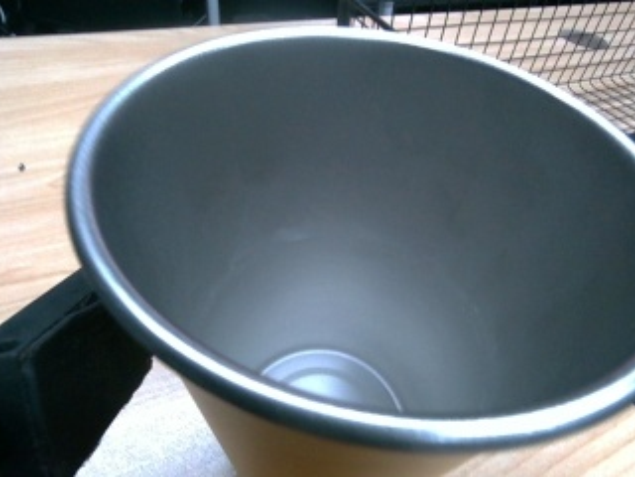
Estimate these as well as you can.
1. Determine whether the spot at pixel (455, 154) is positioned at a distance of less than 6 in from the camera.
yep
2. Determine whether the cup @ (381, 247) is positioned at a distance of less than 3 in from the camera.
nope
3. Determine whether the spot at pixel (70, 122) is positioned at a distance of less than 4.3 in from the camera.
nope
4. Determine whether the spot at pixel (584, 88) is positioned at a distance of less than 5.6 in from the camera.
nope
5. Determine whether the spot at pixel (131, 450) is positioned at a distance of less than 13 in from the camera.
yep
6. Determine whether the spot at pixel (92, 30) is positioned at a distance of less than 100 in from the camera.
yep
